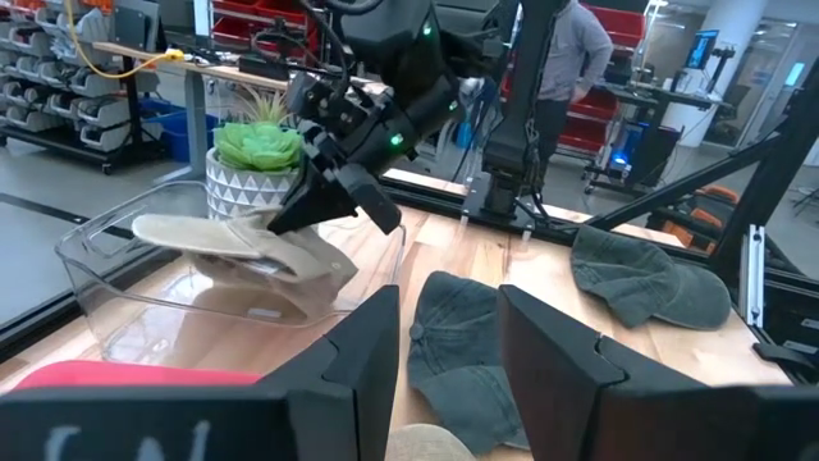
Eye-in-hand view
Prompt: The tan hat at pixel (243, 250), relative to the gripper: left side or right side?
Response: Left.

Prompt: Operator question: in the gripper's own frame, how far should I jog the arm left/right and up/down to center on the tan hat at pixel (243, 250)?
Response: 14.6 cm left, 6.9 cm down.

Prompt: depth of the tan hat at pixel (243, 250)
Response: 33.1 cm.

